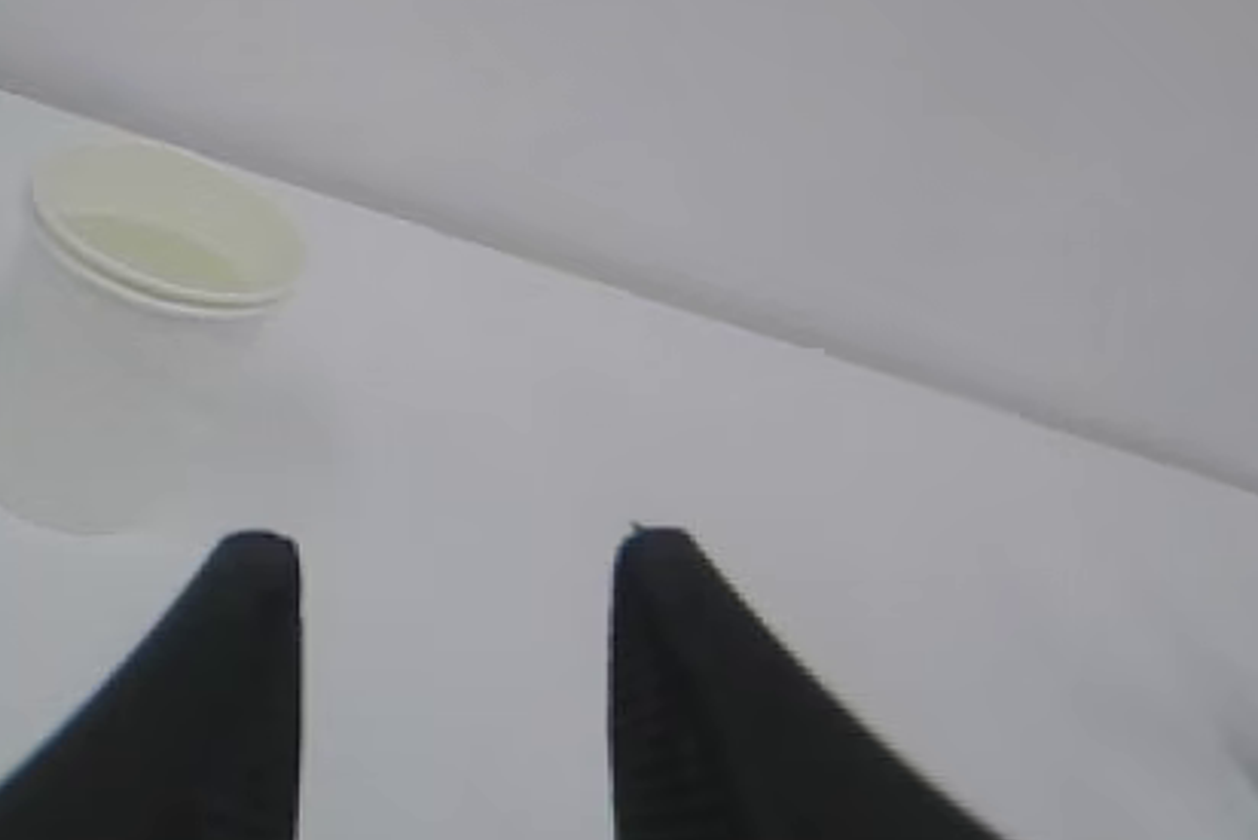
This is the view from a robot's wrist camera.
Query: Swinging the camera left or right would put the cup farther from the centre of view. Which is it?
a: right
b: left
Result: a
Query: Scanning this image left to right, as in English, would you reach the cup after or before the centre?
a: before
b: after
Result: a
